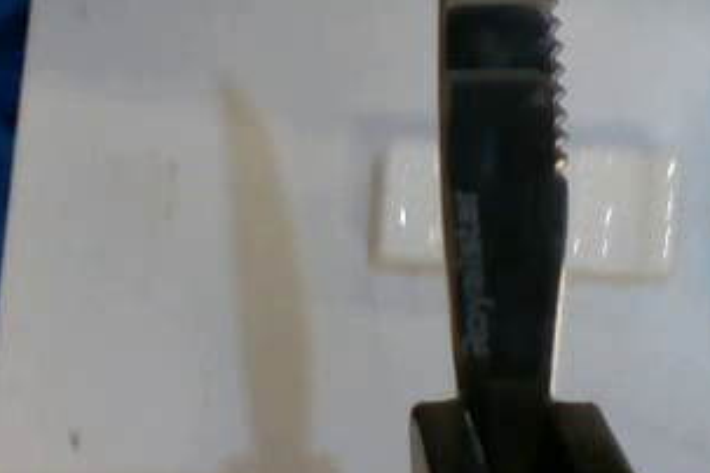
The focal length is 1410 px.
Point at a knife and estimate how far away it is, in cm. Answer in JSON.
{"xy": [497, 26], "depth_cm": 16.6}
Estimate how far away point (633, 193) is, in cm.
35.2
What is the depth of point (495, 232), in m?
0.17
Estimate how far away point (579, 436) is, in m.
0.17
